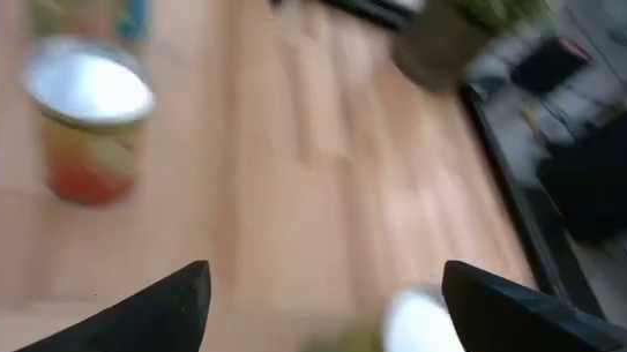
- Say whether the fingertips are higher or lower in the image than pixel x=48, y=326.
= Higher
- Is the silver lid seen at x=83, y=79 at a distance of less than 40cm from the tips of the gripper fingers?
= Yes
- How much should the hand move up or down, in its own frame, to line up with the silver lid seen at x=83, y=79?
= 5.1cm up
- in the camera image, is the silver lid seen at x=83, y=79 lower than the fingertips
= No
